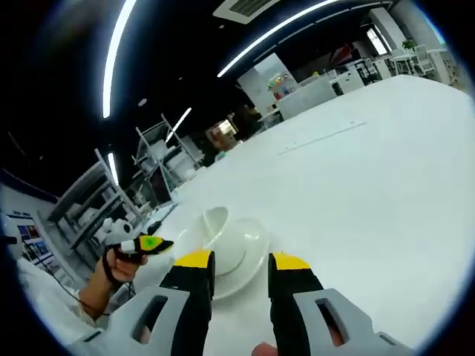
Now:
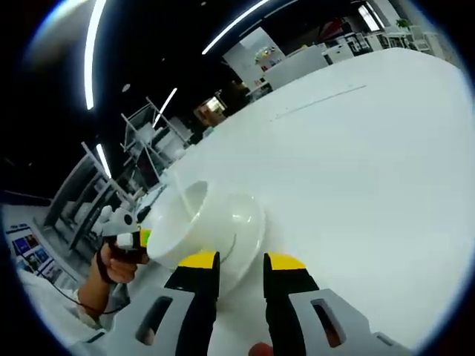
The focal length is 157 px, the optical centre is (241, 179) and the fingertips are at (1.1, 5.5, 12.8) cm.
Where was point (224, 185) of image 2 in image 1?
[234, 209]
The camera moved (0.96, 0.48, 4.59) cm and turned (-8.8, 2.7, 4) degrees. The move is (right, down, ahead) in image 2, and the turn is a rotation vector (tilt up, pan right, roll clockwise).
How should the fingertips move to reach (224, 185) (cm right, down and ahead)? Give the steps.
Match in image 1: (234, 209)
Lens distortion: small
With the camera's turn undone = (234, 209) rotated by (8.8, -2.7, -4) degrees = (228, 185)
Parallax in x = 228 - 224 = 4 px, too small to triangulate
Depth ≈ 30.2 cm
Right of the camera = (x - centre x) * depth / focal length = (224 - 241) * 30.2 / 157 = -3.3 cm
Down from the camera = (y - centre y) * depth / focal length = (185 - 179) * 30.2 / 157 = 1.2 cm
Offset = (right, down, depth) - fingertips = (-3.3, 1.2, 30.2) - (1.1, 5.5, 12.8) = (-4.4, -4.3, 17.4) cm
Is that point where the fingertips would close? no
